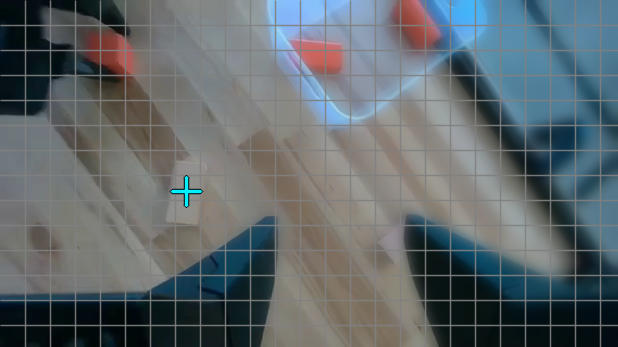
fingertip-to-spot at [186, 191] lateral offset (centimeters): 13.9 left
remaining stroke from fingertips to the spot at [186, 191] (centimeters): 19.4
